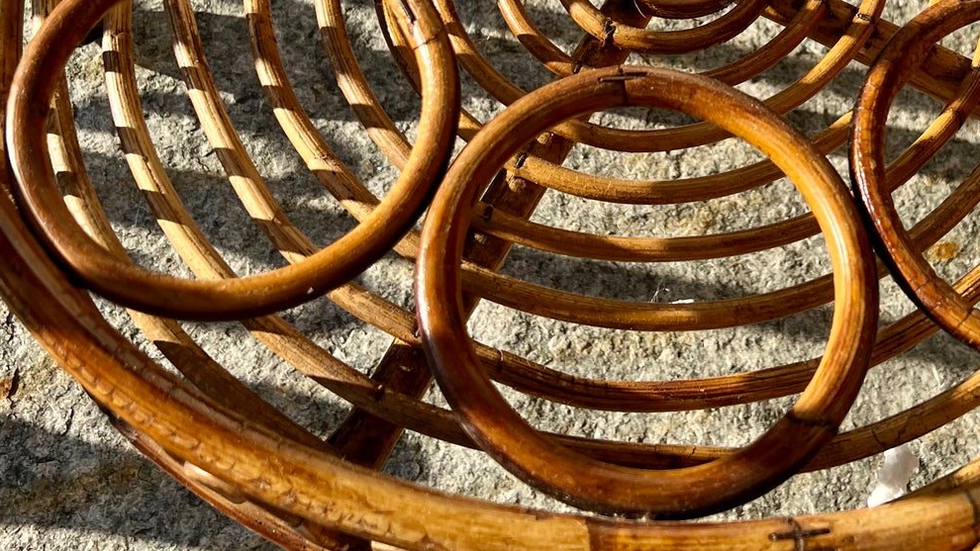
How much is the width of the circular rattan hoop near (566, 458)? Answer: Around 102 millimetres across.
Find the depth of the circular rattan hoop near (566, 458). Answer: It's 484 millimetres away.
